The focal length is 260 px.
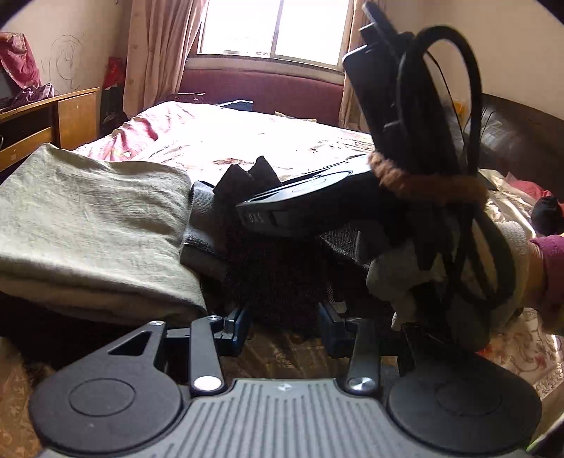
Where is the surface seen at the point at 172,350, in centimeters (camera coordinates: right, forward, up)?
(-4.1, 8.7, -4.0)

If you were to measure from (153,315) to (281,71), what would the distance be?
91.21 inches

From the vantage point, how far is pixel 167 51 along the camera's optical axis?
1543mm

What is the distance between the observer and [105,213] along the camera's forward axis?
0.612 feet

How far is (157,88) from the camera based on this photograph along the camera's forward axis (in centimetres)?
164.8

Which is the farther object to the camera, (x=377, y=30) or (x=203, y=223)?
(x=203, y=223)

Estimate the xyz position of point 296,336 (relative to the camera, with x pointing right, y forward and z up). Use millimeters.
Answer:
(12, 213, -78)

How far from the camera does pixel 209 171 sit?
396mm

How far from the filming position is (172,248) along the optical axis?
0.659 feet

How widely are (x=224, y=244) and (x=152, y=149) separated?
1.349 feet

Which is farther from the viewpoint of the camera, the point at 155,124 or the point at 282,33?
the point at 282,33

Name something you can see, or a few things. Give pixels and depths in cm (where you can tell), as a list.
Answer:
- dark headboard (521, 140)
- folded olive cloth (88, 225): 16.7 cm

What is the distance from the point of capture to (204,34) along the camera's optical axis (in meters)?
1.758

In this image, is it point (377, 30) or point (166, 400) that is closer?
point (166, 400)

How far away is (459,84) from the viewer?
148.6 centimetres

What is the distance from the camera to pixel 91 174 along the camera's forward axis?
20.7cm

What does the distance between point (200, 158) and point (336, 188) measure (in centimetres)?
40.0
